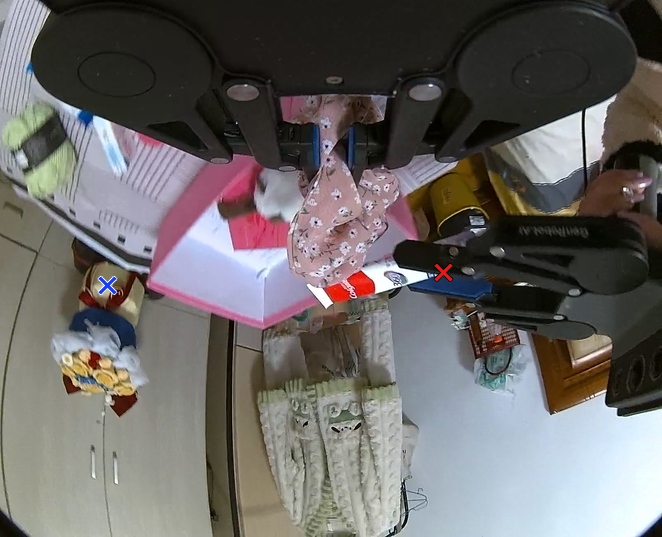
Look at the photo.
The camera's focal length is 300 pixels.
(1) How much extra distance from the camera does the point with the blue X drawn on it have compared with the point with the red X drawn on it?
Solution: 49.0 centimetres
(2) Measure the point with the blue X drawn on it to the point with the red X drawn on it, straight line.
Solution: 83.3 centimetres
